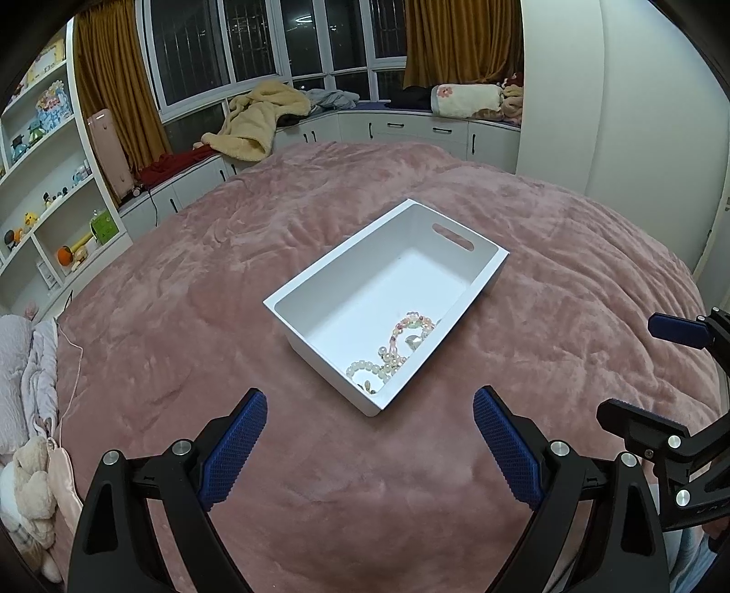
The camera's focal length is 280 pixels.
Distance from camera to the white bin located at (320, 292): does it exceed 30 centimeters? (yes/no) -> Yes.
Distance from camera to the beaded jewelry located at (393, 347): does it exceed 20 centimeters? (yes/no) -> Yes.
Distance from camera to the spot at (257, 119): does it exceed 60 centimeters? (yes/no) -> Yes.
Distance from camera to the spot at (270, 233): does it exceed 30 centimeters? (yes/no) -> Yes.
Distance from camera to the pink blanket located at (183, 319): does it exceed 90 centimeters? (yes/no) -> No.
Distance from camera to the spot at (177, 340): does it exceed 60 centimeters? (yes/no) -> No.
